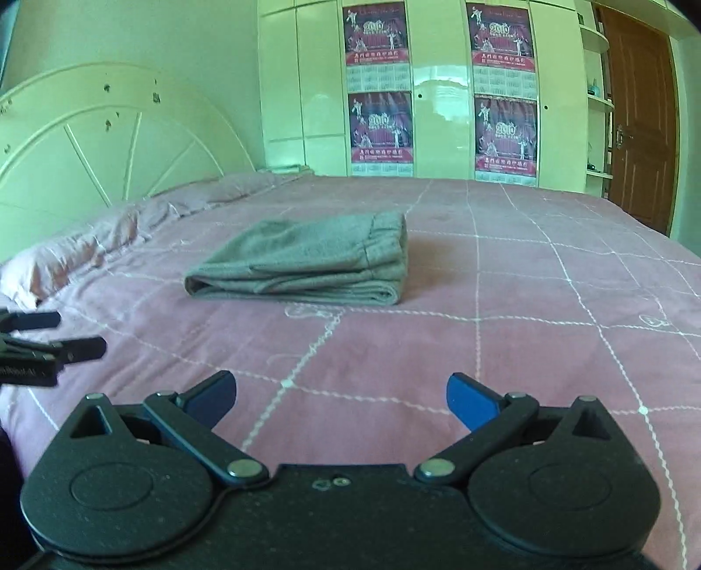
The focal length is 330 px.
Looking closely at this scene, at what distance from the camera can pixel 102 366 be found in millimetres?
291

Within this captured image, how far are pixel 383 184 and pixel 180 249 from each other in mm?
804

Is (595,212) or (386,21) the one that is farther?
(386,21)

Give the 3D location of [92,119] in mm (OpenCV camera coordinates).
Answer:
(-941, -673, 816)

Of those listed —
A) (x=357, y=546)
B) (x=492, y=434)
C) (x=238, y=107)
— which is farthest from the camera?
(x=238, y=107)

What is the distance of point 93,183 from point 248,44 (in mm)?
1419

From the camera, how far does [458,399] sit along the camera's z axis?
0.118 m

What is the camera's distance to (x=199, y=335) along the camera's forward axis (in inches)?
13.87

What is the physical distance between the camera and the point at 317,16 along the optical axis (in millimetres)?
1491

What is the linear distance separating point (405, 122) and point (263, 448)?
194.8cm

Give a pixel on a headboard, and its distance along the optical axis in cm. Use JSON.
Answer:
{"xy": [110, 144], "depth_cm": 93.2}

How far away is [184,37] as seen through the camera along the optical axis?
1.101m

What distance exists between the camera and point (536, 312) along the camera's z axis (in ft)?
1.137

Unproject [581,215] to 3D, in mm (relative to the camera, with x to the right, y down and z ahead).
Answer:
(708, -251, 772)

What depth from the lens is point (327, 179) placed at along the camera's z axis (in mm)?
1402

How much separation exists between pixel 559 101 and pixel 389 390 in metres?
2.036

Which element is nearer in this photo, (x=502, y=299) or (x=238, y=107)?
(x=502, y=299)

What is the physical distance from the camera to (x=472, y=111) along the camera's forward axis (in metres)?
1.568

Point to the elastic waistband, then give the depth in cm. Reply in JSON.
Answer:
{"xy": [385, 244], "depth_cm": 41.7}
